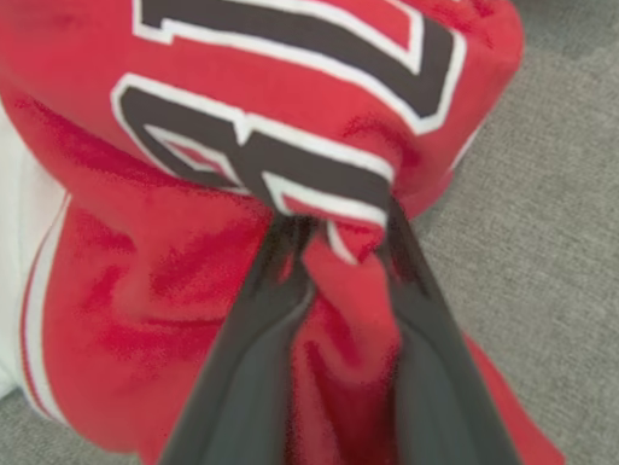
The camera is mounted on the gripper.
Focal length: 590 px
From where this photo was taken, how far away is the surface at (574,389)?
14.7 cm
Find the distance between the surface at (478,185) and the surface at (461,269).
2.4 cm
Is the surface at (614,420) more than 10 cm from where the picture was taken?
Yes
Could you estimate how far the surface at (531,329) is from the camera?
15.1 cm
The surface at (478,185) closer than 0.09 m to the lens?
No
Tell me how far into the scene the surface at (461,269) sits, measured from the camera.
15.6 cm
